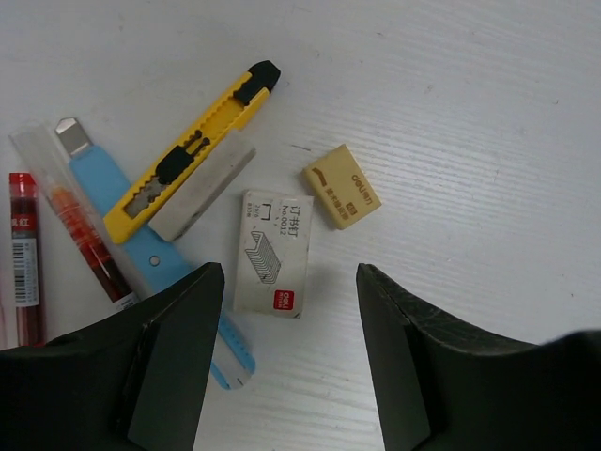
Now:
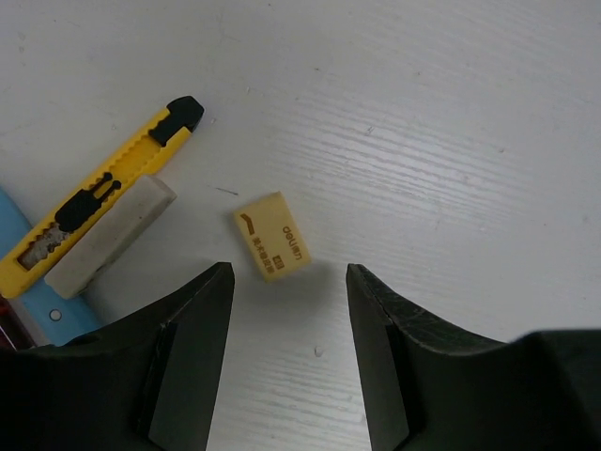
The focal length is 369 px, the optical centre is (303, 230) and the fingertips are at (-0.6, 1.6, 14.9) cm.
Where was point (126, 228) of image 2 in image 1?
[219, 176]
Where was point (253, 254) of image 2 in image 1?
[326, 204]
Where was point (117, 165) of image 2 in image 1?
[207, 124]
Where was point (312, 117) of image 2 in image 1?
[376, 78]
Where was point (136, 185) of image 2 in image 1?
[227, 138]
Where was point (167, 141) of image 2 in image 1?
[250, 100]
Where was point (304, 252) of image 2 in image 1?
[374, 196]
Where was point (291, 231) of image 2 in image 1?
[359, 178]
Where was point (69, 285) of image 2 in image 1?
[170, 229]
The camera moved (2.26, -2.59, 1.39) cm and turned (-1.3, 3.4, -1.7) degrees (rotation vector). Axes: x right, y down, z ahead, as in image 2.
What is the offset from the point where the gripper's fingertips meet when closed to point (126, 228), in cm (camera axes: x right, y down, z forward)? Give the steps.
Match in image 1: (219, 176)
Lens distortion: small
Without the rotation = (219, 176) rotated by (1.3, -3.4, 1.7) degrees = (197, 164)
Parallax in x = 197 − 126 = 71 px
Pixels from centre = 197 − 303 = -106 px
Depth = (focal length × move right − pixels from centre × move ahead) / parallax = (369 × 2.26 − (-106) × 1.39) / 71 = (833.94 − (-147.34)) / 71 = 981.28 / 71 = 13.8 cm
Right of the camera = (x − centre x) × depth / focal length = (126 − 303) × 13.8 / 369 = -6.6 cm
Down from the camera = (y − centre y) × depth / focal length = (228 − 230) × 13.8 / 369 = -0.1 cm
Offset = (right, down, depth) − fingertips = (-6.6, -0.1, 13.8) − (-0.6, 1.6, 14.9) = (-6.0, -1.7, -1.1) cm
Is that point where the fingertips would close? no
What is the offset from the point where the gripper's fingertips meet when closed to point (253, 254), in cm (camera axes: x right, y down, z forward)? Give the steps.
Match in image 1: (326, 204)
Lens distortion: small
Without the rotation = (326, 204) rotated by (1.3, -3.4, 1.7) degrees = (305, 196)
Parallax in y = 196 − 254 = -58 px
Pixels from centre = 196 − 230 = -34 px
Depth = (focal length × move down − pixels from centre × move ahead) / parallax = (369 × (-2.59) − (-34) × 1.39) / (-58) = (-955.71 − (-47.26)) / (-58) = -908.45 / (-58) = 15.7 cm
Right of the camera = (x − centre x) × depth / focal length = (253 − 303) × 15.7 / 369 = -2.1 cm
Down from the camera = (y − centre y) × depth / focal length = (254 − 230) × 15.7 / 369 = 1.0 cm
Offset = (right, down, depth) − fingertips = (-2.1, 1.0, 15.7) − (-0.6, 1.6, 14.9) = (-1.5, -0.6, 0.8) cm
Is that point where the fingertips would close? maybe
